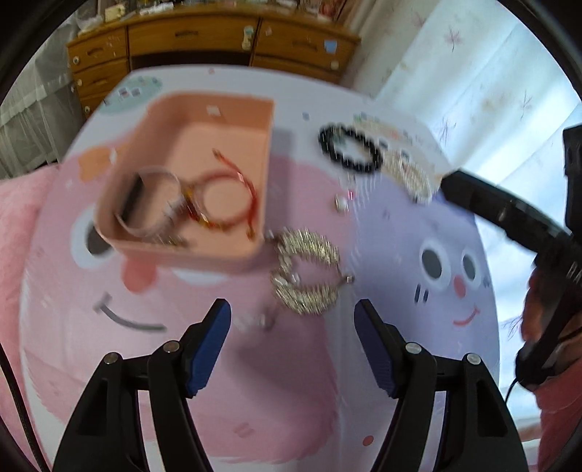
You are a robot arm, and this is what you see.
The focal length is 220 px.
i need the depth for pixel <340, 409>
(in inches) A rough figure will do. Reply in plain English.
Pixel <340, 409> appears at a camera distance of 6 inches.
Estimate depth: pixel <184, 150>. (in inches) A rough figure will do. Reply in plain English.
The z-distance from the camera to pixel <184, 150> is 8 inches.
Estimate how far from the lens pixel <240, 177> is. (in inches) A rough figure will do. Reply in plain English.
Seen from the camera, pixel <240, 177> lies at a depth of 8 inches.
